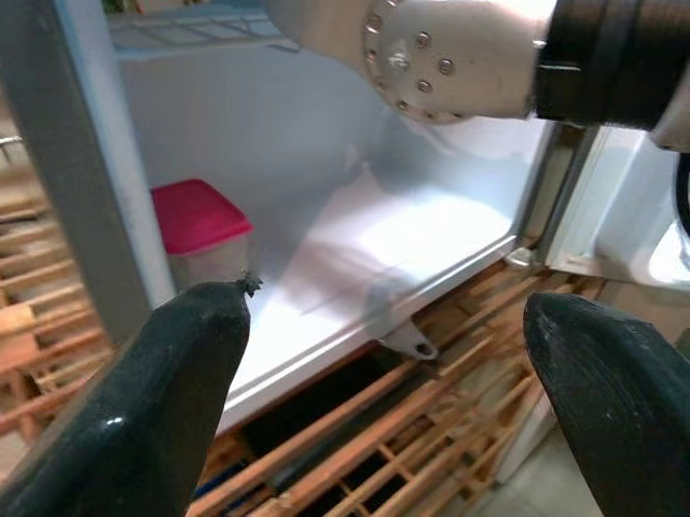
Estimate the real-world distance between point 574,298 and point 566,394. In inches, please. I'd say 0.8 inches.
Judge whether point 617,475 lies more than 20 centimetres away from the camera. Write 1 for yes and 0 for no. 0
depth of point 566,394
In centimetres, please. 8.4 centimetres from the camera.
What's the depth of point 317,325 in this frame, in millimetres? About 346 millimetres.
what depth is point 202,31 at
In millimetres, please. Estimated at 291 millimetres.
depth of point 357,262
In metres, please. 0.413 metres from the camera.
